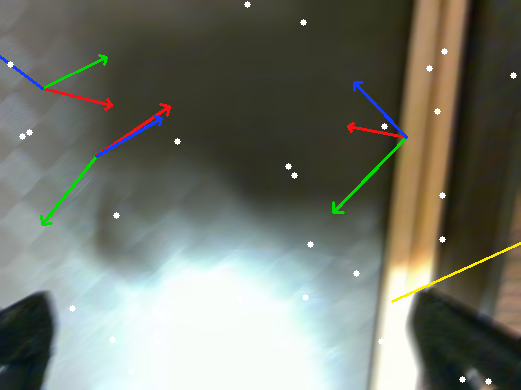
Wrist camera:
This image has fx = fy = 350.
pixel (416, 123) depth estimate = 11.5 cm
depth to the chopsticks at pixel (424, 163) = 12.0 cm
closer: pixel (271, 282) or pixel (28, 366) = pixel (28, 366)
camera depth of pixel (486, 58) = 11.3 cm
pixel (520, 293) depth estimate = 13.1 cm
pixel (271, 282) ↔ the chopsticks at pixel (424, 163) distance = 6.6 cm
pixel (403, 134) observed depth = 11.7 cm
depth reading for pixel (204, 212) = 12.2 cm
